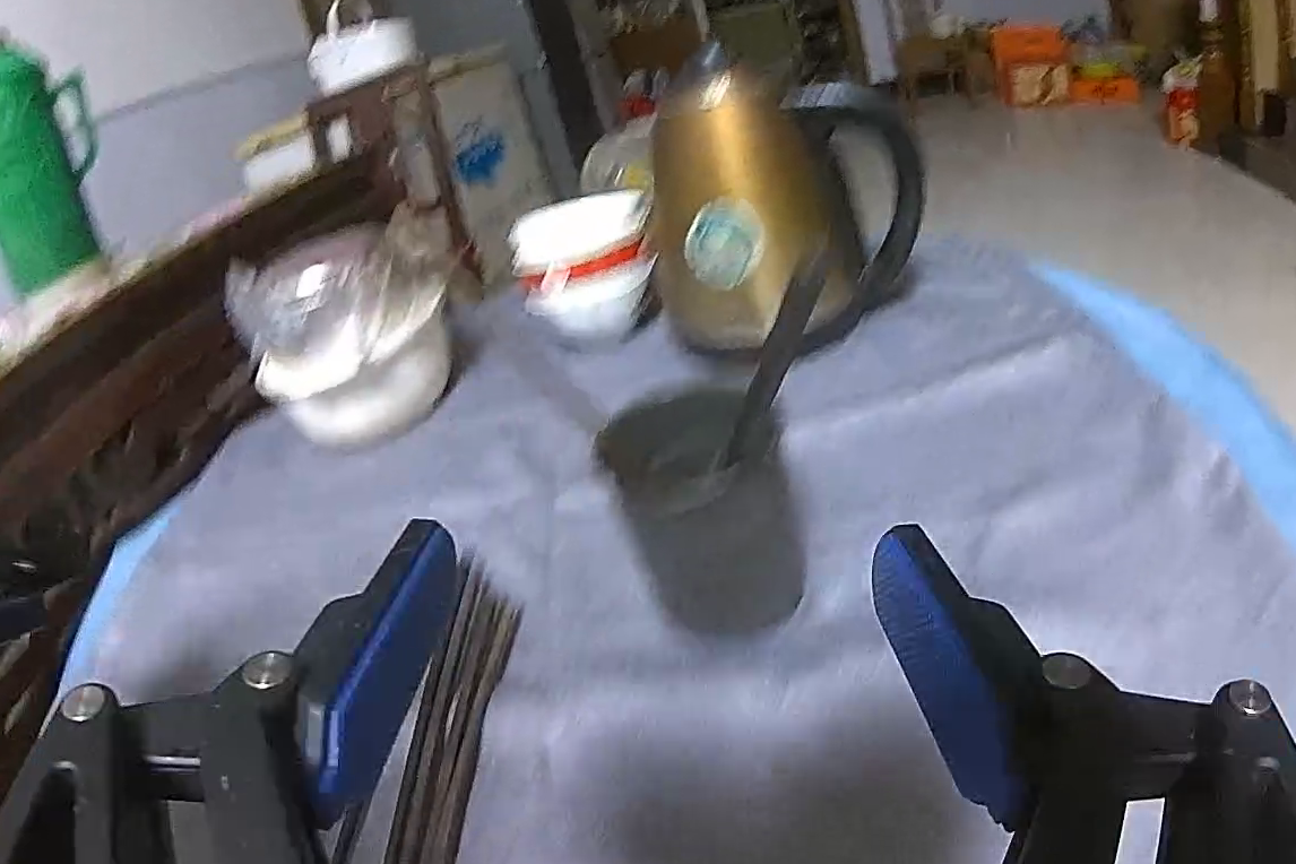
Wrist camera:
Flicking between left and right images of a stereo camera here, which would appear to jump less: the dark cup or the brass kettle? the brass kettle
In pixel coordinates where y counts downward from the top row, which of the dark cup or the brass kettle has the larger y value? the dark cup
